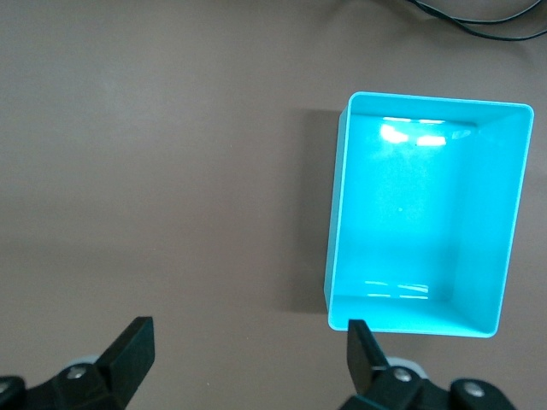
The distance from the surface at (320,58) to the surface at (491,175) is 308 mm.
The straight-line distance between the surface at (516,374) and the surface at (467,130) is 438 mm.
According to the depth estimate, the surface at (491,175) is 479 mm from the camera.
